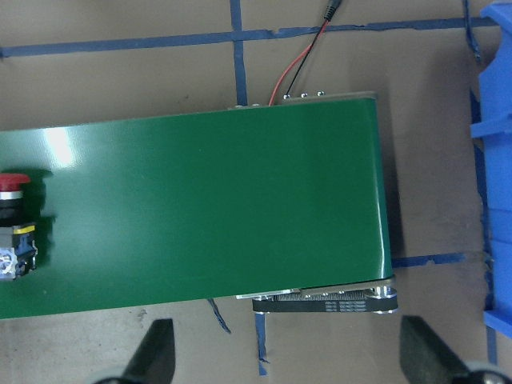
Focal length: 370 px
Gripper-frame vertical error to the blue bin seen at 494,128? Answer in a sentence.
For the arm to point straight at the blue bin seen at 494,128, its up/down shift in the gripper's frame is 95 millimeters up.

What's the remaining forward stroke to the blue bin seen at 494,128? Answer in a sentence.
The axial distance from the jaws to the blue bin seen at 494,128 is 190 millimeters.

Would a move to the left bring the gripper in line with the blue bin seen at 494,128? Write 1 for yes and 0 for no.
0

